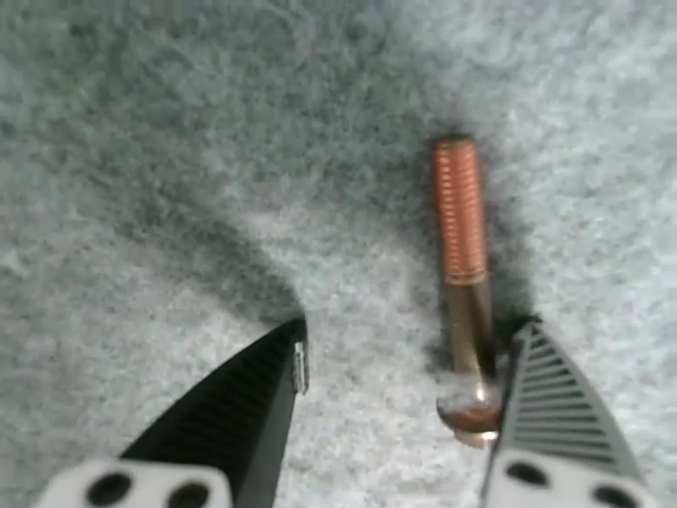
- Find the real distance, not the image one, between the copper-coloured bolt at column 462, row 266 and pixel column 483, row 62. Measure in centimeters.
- 4.3cm
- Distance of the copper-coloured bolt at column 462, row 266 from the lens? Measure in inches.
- 4.3in
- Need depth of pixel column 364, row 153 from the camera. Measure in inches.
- 4.1in
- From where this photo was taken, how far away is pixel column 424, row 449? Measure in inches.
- 5.7in
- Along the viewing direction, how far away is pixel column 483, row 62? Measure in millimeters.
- 94mm
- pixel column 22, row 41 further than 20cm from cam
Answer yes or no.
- no
